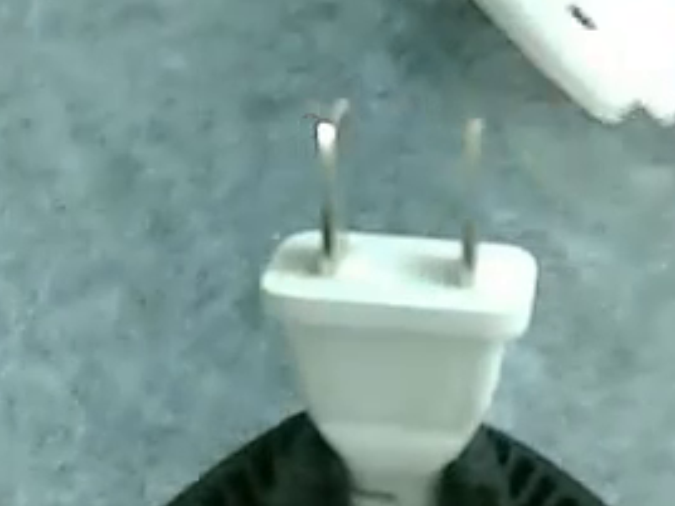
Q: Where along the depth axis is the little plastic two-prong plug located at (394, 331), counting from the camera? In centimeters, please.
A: about 9.8 cm
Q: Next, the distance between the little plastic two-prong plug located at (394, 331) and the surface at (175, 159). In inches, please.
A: about 5.6 in
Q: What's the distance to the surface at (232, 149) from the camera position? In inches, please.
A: about 9.2 in
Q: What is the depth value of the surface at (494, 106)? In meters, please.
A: about 0.231 m
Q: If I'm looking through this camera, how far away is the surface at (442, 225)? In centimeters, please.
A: about 22.8 cm
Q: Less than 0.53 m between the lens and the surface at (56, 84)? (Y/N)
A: Y
